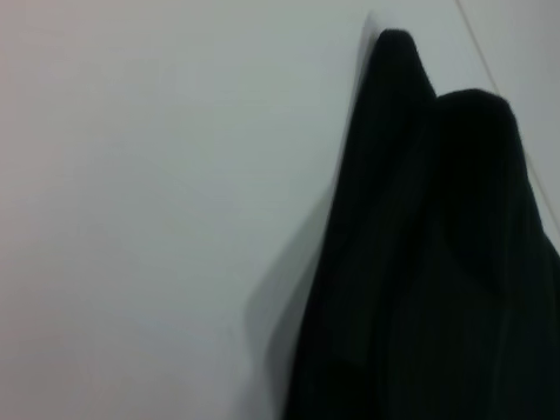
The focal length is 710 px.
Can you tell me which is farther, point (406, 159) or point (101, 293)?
point (406, 159)

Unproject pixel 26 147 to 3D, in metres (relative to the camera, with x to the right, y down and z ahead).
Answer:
(-0.048, -0.012, 0.137)

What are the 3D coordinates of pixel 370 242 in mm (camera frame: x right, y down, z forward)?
(30, 11, 238)

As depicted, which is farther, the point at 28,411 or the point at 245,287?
the point at 245,287

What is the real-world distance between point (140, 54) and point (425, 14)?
197 mm

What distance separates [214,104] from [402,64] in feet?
0.394

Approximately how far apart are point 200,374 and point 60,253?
0.047 metres

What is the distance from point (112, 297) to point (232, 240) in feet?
0.143

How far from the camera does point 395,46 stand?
11.12 inches

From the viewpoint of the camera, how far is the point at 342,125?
0.806ft

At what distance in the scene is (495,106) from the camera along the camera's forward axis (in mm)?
272

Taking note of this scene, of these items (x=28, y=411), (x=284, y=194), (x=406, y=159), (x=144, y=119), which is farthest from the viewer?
(x=406, y=159)

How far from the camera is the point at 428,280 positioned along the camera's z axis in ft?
0.821

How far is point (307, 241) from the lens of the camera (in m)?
0.214

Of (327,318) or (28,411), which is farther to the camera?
(327,318)

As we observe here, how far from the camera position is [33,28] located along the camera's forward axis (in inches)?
5.65

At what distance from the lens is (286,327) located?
19.7 centimetres

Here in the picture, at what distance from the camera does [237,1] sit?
0.673 feet

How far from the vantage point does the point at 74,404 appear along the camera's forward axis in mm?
136

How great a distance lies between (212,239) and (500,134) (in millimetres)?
141

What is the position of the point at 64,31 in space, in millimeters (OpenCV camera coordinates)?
(-45, -37, 150)

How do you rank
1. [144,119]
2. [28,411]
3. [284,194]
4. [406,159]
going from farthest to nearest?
1. [406,159]
2. [284,194]
3. [144,119]
4. [28,411]
